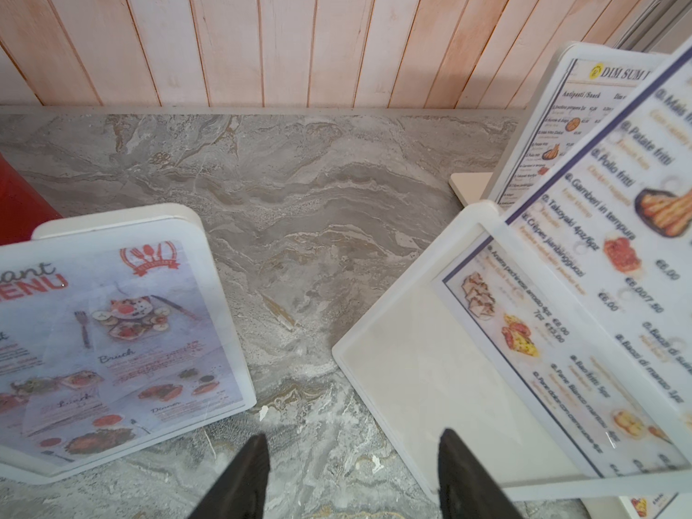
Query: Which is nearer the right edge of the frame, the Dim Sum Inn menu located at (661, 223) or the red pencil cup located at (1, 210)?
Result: the Dim Sum Inn menu
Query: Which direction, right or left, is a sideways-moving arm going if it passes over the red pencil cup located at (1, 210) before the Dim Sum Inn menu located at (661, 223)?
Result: right
